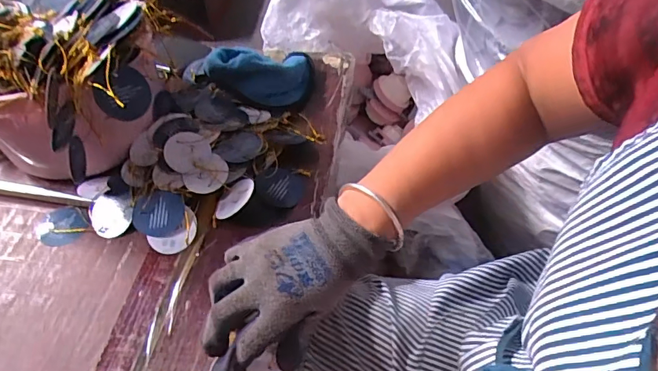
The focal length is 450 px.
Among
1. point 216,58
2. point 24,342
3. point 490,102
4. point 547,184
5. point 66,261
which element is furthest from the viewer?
point 547,184

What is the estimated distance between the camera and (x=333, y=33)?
0.80m

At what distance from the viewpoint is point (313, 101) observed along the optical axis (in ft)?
1.97

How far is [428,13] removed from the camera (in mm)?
786

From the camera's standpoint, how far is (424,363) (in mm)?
439

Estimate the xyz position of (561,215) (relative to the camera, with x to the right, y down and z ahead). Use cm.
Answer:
(37.1, 4.9, 72.0)

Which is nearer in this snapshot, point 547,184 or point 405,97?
point 547,184

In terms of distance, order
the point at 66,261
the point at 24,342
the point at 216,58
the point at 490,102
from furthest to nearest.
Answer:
the point at 216,58 > the point at 66,261 > the point at 24,342 > the point at 490,102

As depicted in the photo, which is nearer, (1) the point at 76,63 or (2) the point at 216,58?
(1) the point at 76,63

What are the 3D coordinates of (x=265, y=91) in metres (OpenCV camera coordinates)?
(-0.081, -0.120, 0.578)

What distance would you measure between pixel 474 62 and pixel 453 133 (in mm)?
360

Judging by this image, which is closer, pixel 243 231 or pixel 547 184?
pixel 243 231

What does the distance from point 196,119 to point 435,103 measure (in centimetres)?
41.6

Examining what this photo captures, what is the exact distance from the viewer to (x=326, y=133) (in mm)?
567

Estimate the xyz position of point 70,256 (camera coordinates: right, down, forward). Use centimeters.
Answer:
(-26.4, 7.2, 46.1)

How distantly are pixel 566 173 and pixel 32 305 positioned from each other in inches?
26.41

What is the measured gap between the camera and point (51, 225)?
48.6 centimetres

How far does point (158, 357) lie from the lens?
1.279 ft

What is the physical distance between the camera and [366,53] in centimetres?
86.7

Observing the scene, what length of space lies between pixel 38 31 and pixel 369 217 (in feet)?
1.28

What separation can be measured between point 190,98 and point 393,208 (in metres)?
0.35

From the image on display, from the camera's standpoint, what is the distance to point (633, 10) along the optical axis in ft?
0.83

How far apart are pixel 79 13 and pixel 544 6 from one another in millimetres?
491
